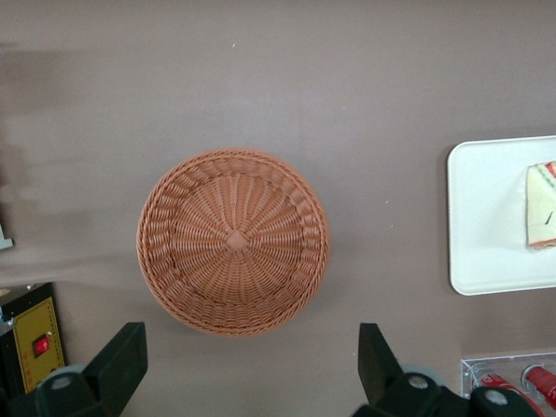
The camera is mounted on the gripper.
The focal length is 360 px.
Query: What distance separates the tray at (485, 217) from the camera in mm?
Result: 616
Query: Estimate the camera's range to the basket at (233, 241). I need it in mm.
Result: 595
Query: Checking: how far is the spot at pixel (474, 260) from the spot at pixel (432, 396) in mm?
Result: 609
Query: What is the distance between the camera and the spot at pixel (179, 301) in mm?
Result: 570
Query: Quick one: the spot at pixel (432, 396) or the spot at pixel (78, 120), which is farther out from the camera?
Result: spot at pixel (78, 120)
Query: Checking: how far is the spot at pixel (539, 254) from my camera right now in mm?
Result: 628
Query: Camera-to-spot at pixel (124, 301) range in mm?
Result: 610
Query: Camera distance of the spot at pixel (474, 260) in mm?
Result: 624
